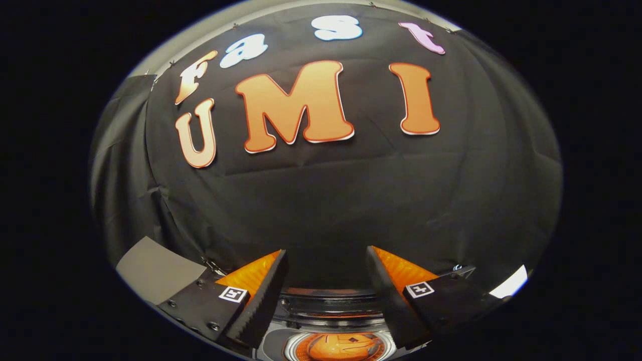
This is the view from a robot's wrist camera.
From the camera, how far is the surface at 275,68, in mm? About 395mm.
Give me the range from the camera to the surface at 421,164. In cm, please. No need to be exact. About 48cm.
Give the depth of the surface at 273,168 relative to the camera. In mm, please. About 526mm.
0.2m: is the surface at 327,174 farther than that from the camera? Yep.
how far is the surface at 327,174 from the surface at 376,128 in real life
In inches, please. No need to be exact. About 9in.
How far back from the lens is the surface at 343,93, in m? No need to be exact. About 0.41m.
